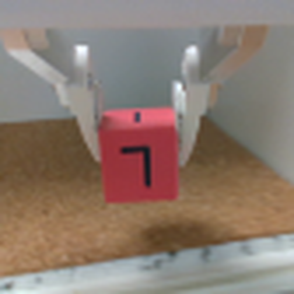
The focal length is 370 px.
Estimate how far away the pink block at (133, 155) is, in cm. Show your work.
True span ≈ 3.2 cm
Edges: (103, 155), (176, 155)
Apparent span = 176 − 103 = 73 px
Distance = focal length × true span / apparent span = 370 × 3.2 / 73 = 16.2 cm
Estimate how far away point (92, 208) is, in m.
0.263
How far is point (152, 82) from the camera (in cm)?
52.5
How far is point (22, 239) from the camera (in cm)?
23.0
